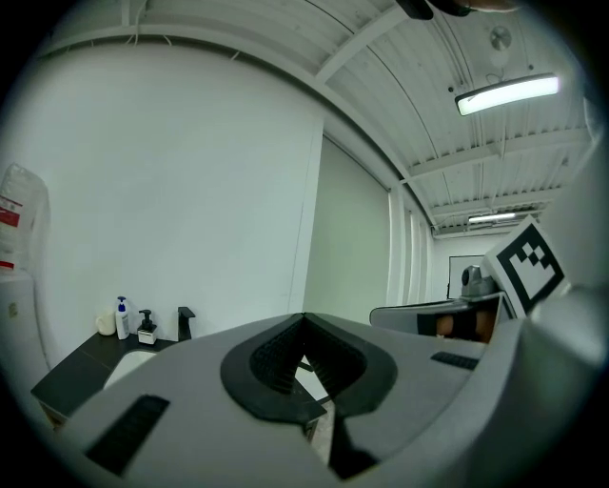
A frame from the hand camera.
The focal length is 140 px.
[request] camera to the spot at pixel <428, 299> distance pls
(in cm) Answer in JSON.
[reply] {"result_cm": 282.9}
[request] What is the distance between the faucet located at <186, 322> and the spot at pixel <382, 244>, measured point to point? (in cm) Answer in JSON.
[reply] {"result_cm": 200.4}
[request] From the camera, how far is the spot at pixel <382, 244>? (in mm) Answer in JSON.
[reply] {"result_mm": 1745}
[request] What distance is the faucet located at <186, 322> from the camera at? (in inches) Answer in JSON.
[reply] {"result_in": 16.7}
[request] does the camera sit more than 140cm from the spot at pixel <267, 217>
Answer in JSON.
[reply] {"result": false}
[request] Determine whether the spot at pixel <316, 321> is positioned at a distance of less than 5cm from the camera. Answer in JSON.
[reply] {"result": false}
